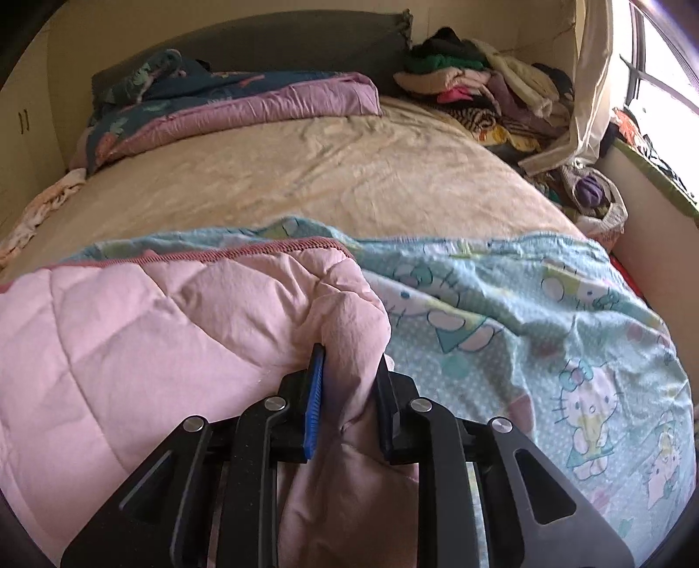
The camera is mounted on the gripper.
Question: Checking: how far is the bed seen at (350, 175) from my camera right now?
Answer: 0.397 m.

